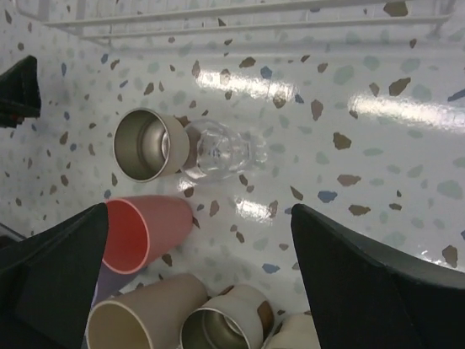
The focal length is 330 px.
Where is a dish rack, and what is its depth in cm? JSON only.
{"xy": [100, 2], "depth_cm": 47.4}
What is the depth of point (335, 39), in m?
0.324
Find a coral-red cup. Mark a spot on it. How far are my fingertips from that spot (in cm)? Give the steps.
Where the fingertips would meet: at (198, 211), depth ≈ 14.9 cm
Coral-red cup: at (149, 225), depth ≈ 32.3 cm
Forward = object depth - fingertip depth = 32.3 - 14.9 = 17.4 cm
Right of the fingertips ≈ -5.0 cm
Down from the fingertips ≈ 3.4 cm
Total distance = sqrt(forward^2 + right^2 + down^2) = sqrt(17.4^2 + (-5.0)^2 + 3.4^2) = 18.4 cm
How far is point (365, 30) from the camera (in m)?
0.310
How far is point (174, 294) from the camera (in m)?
0.364
